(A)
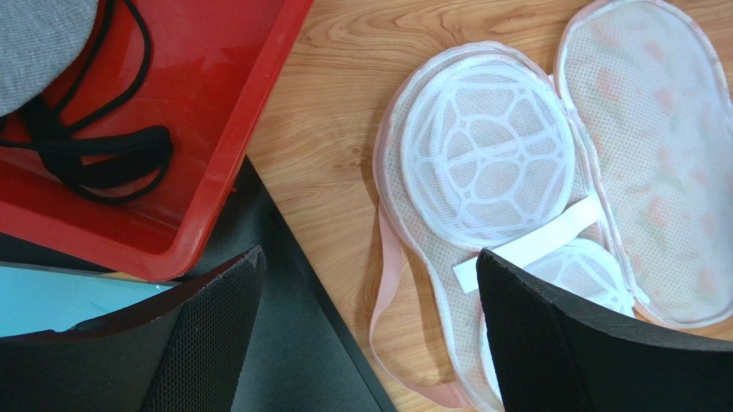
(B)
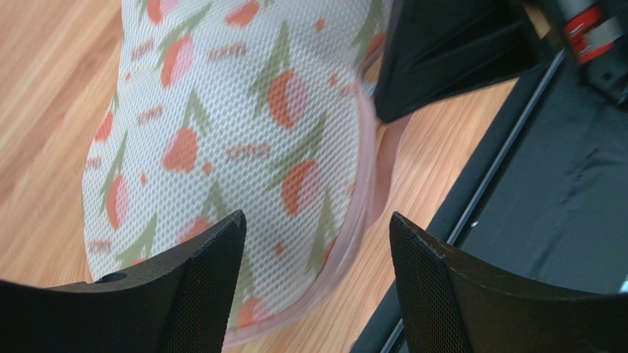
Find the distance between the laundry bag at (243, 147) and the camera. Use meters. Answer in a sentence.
I'd estimate 0.160 meters.
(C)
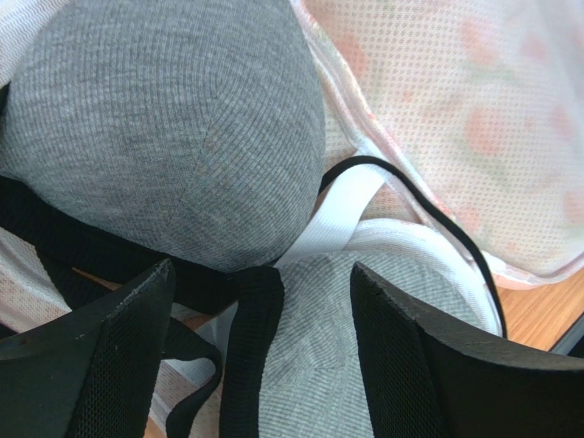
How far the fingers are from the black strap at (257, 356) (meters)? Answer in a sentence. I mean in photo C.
The gap is 0.033 meters.
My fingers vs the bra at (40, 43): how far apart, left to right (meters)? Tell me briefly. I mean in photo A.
Roughly 0.192 meters to the left for the bra at (40, 43).
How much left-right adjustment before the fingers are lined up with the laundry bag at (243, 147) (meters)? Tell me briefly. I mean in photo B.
Best guess: 0.037 meters to the left.
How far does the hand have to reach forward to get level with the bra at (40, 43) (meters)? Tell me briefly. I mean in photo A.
Roughly 0.128 meters ahead of the tips.
